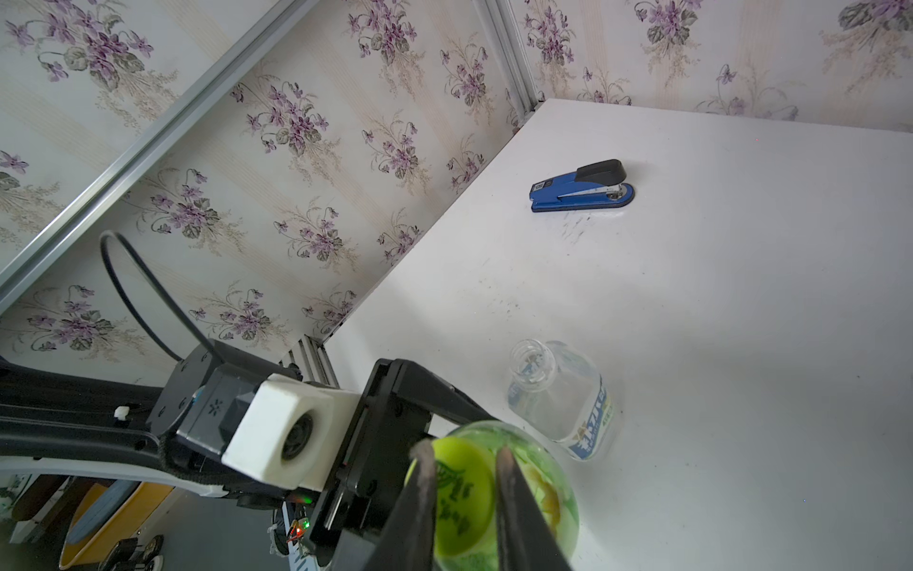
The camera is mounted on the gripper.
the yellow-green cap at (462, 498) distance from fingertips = 8 mm
